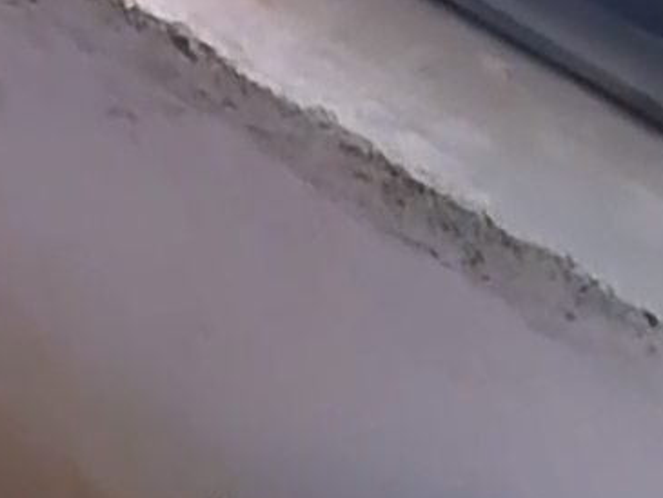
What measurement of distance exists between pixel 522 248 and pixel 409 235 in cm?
4.2

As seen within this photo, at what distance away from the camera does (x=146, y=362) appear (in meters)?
0.624

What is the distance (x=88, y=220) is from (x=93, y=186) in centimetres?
3.2

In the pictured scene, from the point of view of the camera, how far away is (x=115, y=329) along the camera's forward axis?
61.8 centimetres

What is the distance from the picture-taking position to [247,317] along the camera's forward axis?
1.703 ft

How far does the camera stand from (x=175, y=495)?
73.8cm

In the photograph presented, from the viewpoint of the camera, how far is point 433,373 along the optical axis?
1.489 feet

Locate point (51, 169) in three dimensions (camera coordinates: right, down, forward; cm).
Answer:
(-11.1, -3.1, 52.6)

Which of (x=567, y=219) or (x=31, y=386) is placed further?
(x=31, y=386)

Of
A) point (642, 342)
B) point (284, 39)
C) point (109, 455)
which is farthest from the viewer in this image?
point (109, 455)

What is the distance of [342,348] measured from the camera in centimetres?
48.5

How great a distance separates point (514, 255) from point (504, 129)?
0.128 ft

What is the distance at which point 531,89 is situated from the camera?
0.399 m

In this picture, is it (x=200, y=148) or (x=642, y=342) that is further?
(x=200, y=148)

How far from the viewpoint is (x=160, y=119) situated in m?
0.446

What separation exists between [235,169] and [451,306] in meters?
0.086

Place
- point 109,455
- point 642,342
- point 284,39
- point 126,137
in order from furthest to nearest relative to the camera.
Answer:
point 109,455
point 126,137
point 284,39
point 642,342

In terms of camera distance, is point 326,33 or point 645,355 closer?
point 645,355

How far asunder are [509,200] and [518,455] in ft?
0.393

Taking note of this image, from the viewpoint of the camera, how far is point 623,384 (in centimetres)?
38.6

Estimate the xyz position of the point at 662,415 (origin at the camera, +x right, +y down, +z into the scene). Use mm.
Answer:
(95, 48, 385)

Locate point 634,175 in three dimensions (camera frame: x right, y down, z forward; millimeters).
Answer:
(88, -21, 386)

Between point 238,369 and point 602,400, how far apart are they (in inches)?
8.03
